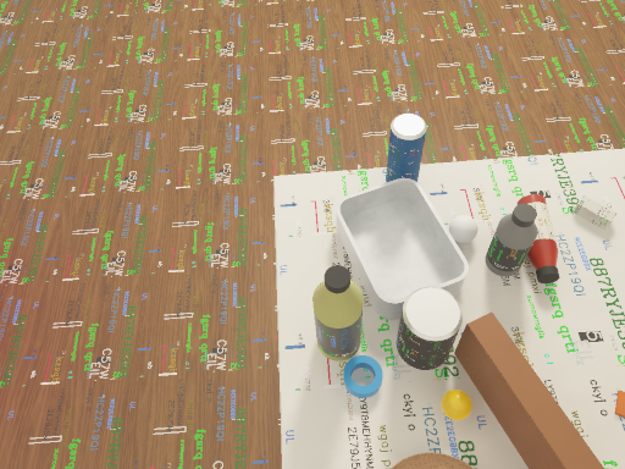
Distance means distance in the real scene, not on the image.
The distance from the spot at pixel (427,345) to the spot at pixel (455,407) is 4 inches.
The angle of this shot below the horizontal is 57°.
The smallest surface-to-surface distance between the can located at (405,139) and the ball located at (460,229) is 4 inches.
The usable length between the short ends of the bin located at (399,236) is 7 inches.
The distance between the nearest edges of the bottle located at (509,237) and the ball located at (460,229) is 1 inch.
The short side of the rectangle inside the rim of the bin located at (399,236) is 5 inches.
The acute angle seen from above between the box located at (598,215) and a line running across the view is 42°.
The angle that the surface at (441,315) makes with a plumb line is 90°.
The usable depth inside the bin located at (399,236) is 2 inches.
